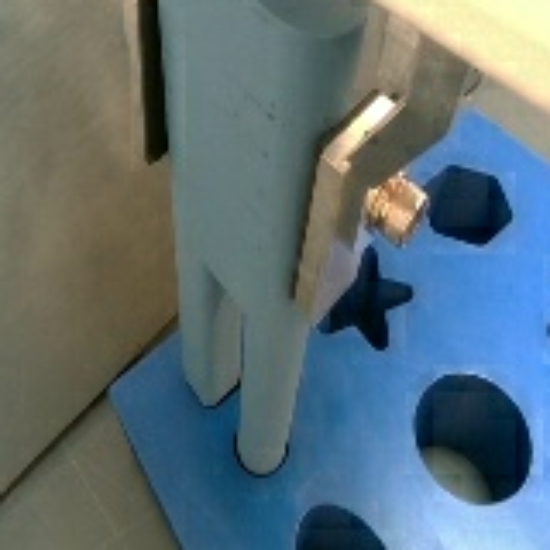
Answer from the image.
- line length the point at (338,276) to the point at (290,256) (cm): 1.2
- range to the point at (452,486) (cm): 25.8
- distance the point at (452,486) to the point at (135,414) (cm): 14.8
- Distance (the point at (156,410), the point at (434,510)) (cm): 11.6
